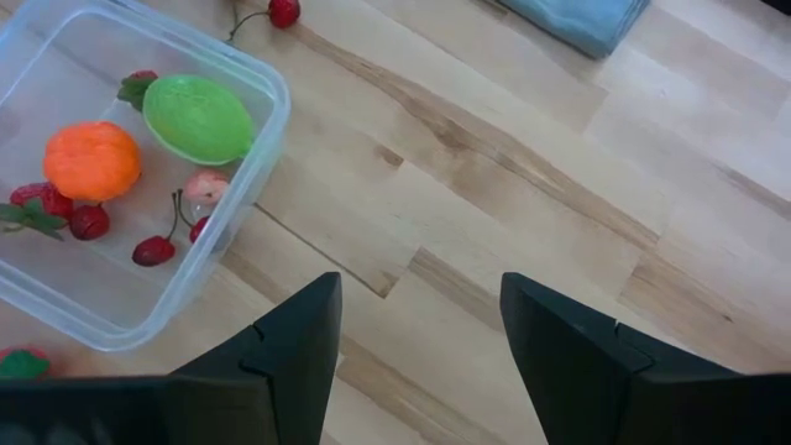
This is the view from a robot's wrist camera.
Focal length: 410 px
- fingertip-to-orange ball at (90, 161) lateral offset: Left by 0.193 meters
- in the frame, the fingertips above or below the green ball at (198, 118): Below
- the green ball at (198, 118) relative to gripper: Left by 0.126 meters, up by 0.030 meters, forward by 0.146 meters
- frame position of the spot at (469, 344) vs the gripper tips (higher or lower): Lower
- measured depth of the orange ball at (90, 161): 0.240 meters
